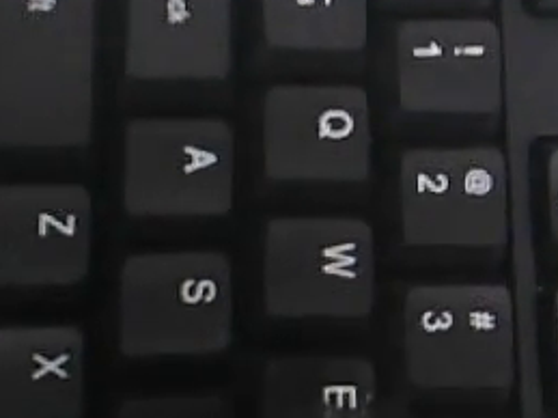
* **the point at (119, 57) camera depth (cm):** 15
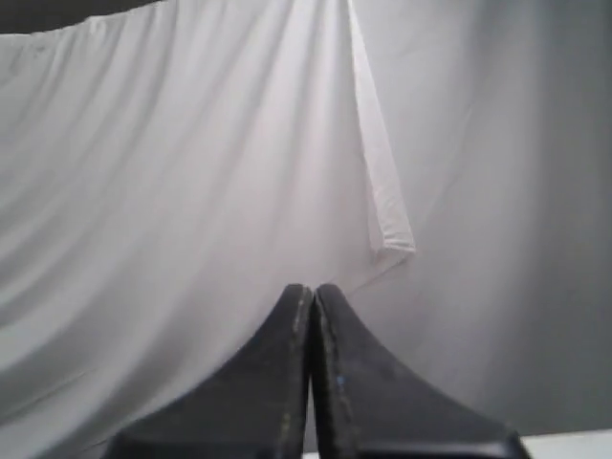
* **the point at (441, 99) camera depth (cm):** 101
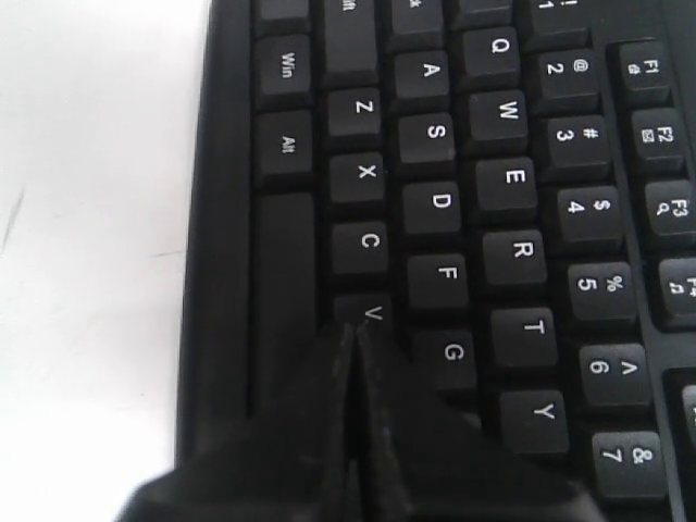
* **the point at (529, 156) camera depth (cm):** 14
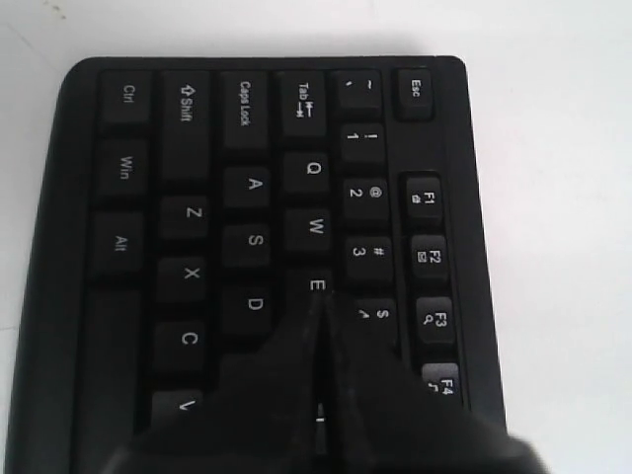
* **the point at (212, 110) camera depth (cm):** 16
